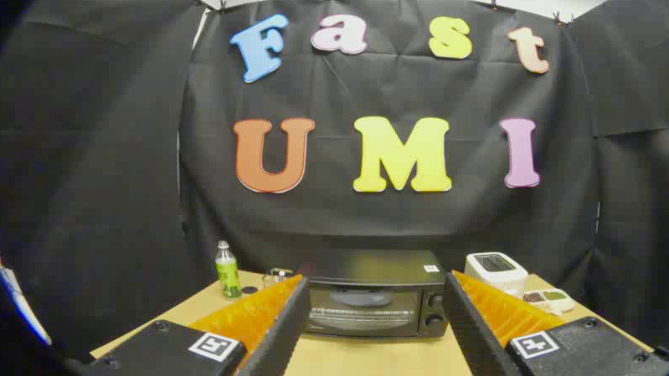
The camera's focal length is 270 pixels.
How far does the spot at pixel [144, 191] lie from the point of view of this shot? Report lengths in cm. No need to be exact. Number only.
86
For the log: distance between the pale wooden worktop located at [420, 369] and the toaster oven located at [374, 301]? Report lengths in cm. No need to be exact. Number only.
21
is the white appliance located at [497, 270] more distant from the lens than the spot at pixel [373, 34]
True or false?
False
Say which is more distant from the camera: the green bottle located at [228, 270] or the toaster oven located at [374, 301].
green bottle
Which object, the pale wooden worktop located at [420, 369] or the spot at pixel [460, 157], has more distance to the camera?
spot at pixel [460, 157]
